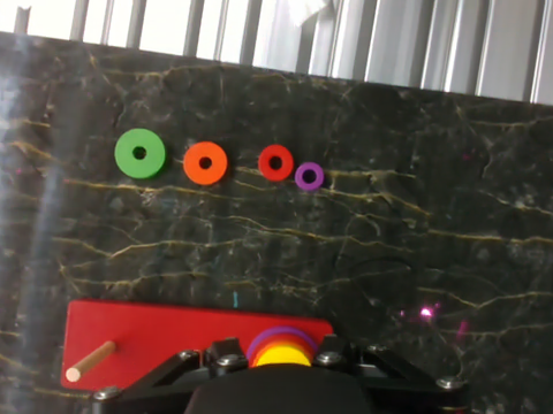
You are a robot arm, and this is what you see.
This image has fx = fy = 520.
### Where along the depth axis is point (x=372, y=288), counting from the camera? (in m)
0.362 meters from the camera.

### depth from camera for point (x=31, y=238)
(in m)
Approximately 0.367 meters.

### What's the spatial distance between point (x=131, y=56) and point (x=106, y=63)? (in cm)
About 1.8 centimeters.

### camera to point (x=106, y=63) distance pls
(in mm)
That's 366 millimeters.

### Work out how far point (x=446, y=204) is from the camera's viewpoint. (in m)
Close to 0.361 meters.

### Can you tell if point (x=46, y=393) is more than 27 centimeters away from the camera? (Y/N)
Y

